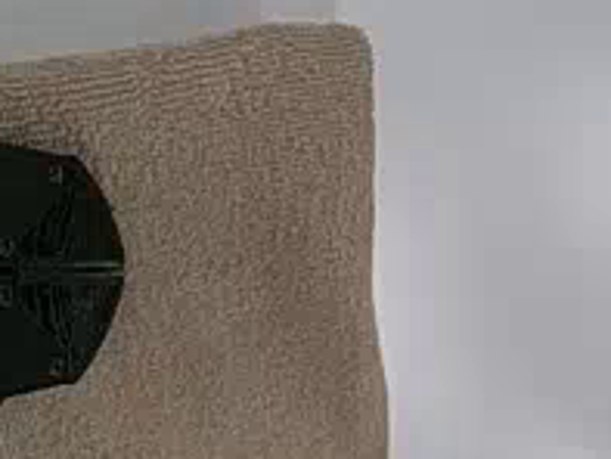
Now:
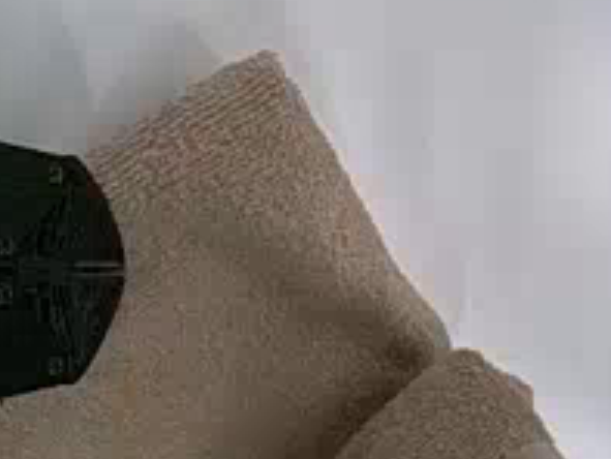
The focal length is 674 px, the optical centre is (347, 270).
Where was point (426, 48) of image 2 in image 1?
[381, 52]
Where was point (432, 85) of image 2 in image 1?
[390, 90]
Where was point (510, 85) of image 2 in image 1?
[471, 90]
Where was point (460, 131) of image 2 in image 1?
[423, 137]
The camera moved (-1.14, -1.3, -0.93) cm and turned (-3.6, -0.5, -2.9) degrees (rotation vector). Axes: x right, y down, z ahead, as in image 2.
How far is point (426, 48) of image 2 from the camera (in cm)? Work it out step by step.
Same point in image 1: (381, 52)
Lens distortion: small
Corrected for the turn = (381, 52) rotated by (3.6, 0.5, 2.9) degrees = (400, 6)
Parallax in y = 6 - 48 = -42 px
Pixels from centre = 6 - 270 = -264 px
Depth = (focal length * move down - pixels from centre * move ahead) / parallax = (674 * (-1.3) - (-264) * (-0.93)) / (-42) = (-876.2 - 245.52) / (-42) = -1121.72 / (-42) = 26.7 cm
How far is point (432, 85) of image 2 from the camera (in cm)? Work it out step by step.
Same point in image 1: (390, 90)
Lens distortion: small
Corrected for the turn = (390, 90) rotated by (3.6, 0.5, 2.9) degrees = (407, 46)
Parallax in y = 46 - 85 = -39 px
Pixels from centre = 46 - 270 = -224 px
Depth = (focal length * move down - pixels from centre * move ahead) / parallax = (674 * (-1.3) - (-224) * (-0.93)) / (-39) = (-876.2 - 208.32) / (-39) = -1084.52 / (-39) = 27.8 cm
